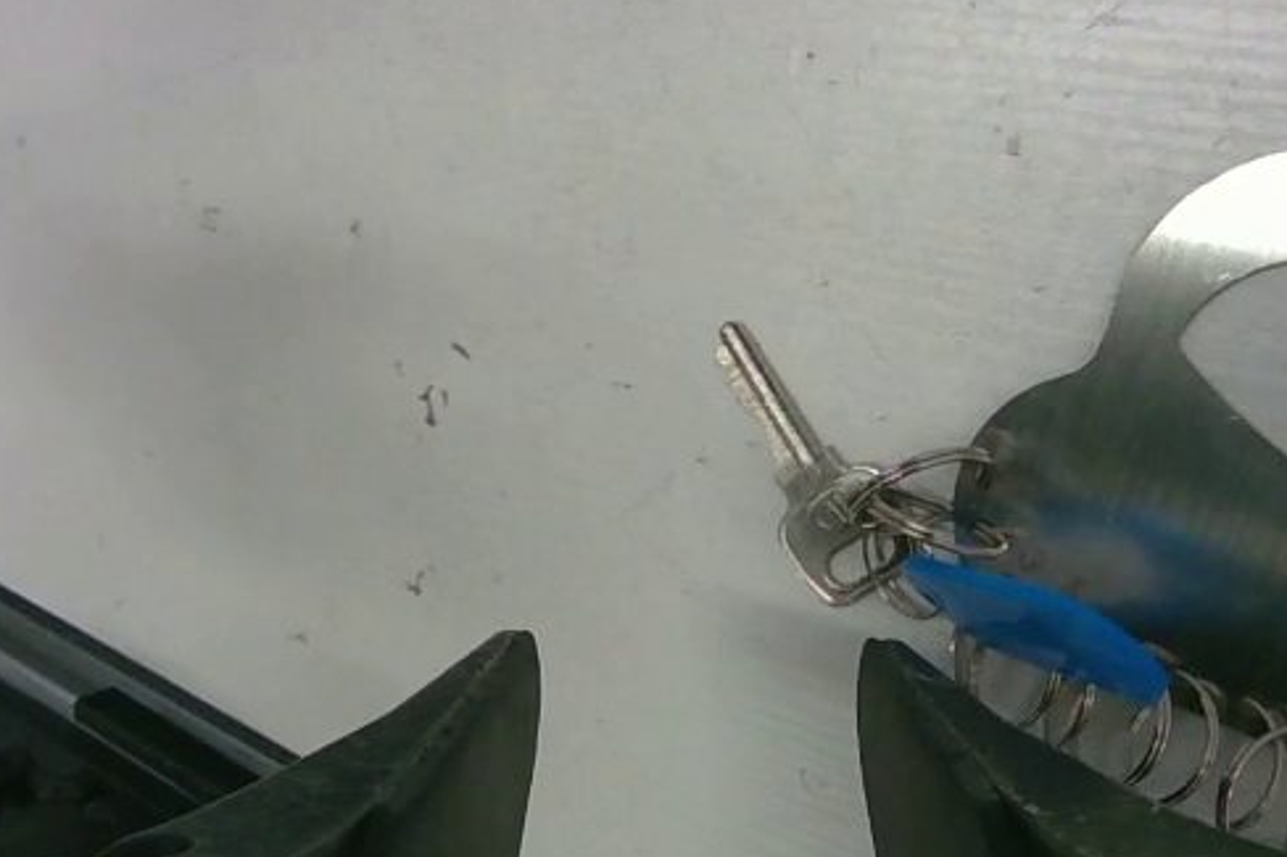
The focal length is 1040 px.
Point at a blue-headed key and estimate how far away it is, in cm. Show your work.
Location: (1019, 618)
Edges: (908, 577), (1168, 672)
Size in pixels = √((1168 − 908)² + (672 − 577)²) = 277 px
Actual size ≈ 4.0 cm
Distance = focal length × actual size ÷ size in pixels = 1040 × 4.0 ÷ 277 = 15.0 cm
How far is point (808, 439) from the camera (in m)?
0.181
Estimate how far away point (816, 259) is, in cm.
17.3
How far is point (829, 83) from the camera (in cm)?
16.5
